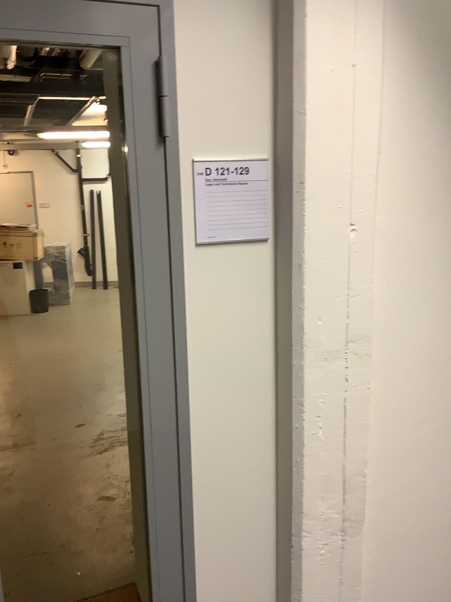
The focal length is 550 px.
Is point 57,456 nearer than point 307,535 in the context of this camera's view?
No

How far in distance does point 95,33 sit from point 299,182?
0.59 meters

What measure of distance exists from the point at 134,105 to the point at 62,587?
2420 mm

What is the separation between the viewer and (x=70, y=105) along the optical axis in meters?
3.29

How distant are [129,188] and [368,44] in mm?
728

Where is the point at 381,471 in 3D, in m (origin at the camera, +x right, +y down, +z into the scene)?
(0.49, 0.53, 1.71)

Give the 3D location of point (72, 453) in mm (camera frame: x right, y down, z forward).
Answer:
(-1139, 1136, 4066)

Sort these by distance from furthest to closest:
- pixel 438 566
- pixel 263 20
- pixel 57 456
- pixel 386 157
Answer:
pixel 57 456 > pixel 438 566 > pixel 386 157 > pixel 263 20

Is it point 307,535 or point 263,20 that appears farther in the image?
point 307,535

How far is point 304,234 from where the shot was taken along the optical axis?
142 cm

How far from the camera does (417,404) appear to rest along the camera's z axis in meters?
1.71

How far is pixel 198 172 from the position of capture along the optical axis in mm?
1408

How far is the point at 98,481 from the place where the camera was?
368 cm

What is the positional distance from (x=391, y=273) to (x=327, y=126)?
0.46 metres

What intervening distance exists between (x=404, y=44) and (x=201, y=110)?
576 mm

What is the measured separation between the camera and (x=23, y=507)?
3432mm

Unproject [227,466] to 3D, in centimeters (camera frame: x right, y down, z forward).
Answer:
(0, 48, 161)

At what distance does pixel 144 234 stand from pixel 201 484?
74cm

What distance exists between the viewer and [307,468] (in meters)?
1.56

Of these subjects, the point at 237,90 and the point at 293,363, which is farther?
the point at 293,363

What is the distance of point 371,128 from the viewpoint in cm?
145

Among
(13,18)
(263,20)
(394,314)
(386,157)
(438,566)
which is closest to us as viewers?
(13,18)

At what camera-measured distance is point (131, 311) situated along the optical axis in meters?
1.91
